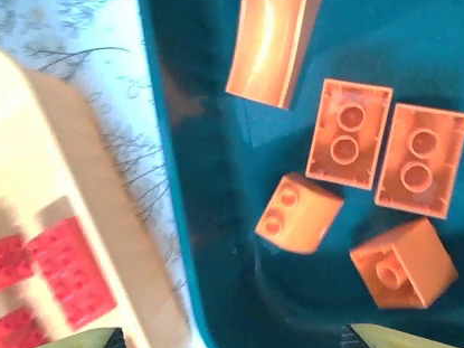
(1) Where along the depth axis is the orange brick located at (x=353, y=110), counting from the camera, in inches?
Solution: 8.2
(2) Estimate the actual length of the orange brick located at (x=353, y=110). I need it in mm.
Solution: 48
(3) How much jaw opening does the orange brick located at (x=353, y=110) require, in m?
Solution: 0.031
